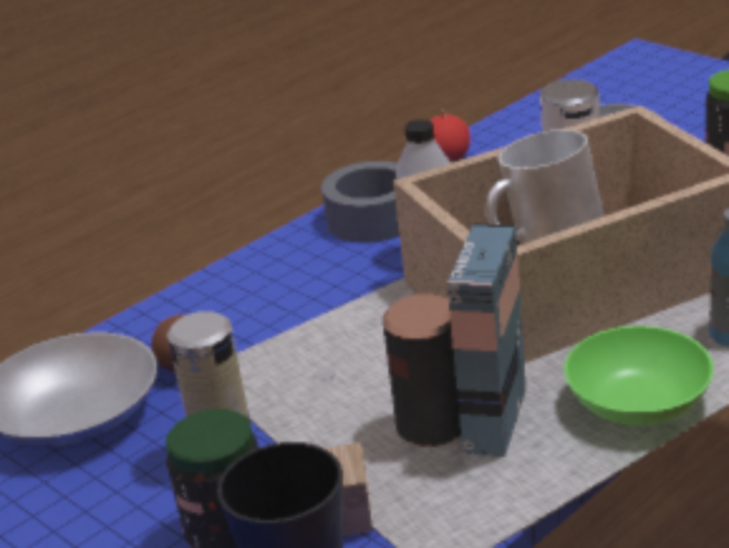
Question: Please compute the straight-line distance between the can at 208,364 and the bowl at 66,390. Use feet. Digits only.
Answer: 0.8

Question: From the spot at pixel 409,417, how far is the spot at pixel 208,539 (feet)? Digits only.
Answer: 0.7

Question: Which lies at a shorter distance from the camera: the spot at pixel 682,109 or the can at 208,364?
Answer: can at 208,364

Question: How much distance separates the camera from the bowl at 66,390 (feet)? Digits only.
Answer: 4.4

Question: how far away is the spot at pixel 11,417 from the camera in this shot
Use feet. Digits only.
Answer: 4.2

